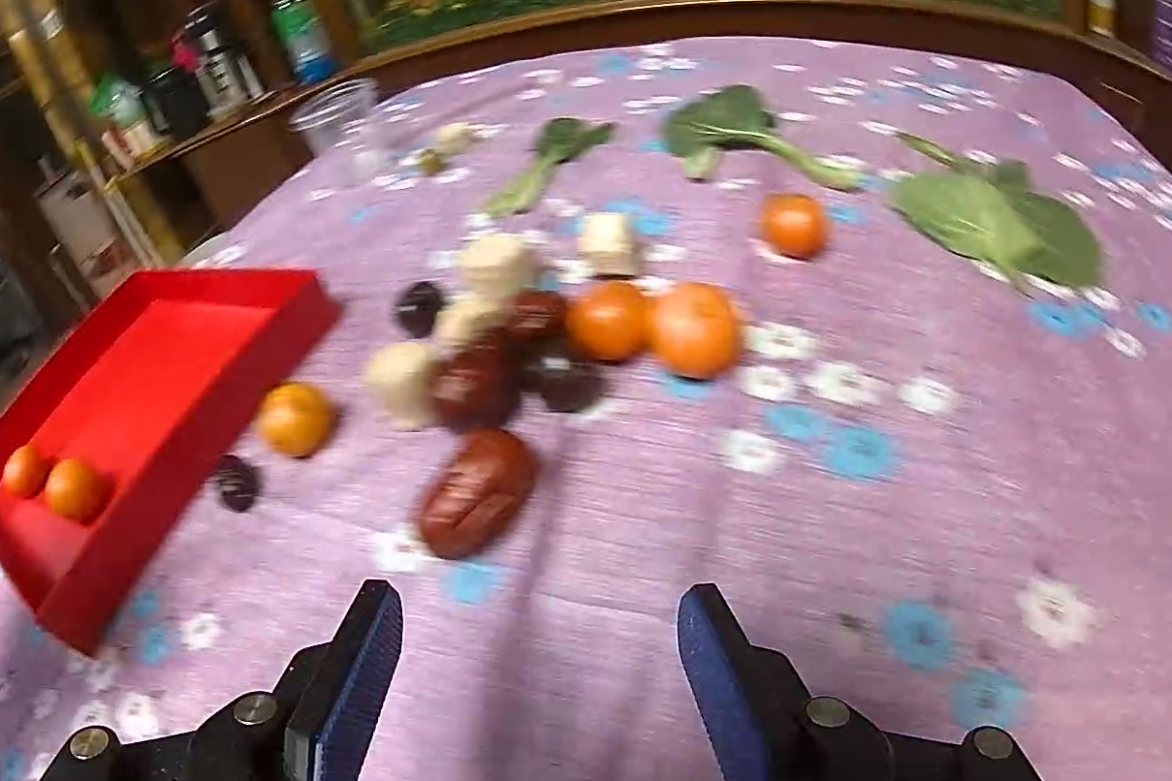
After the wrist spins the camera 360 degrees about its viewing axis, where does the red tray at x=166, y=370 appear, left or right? left
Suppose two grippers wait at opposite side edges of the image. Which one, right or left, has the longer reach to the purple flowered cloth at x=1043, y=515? left
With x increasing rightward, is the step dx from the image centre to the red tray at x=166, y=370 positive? no
